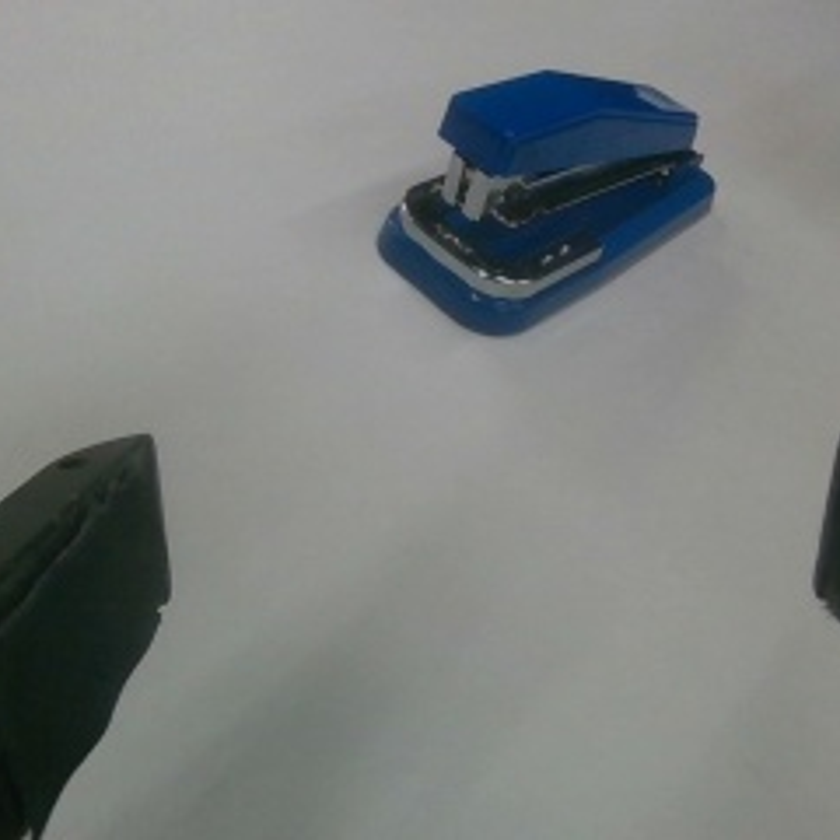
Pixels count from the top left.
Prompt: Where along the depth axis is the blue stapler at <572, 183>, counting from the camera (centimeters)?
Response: 23.6 cm

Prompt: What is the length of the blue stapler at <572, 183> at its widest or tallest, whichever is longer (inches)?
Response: 4.1 in

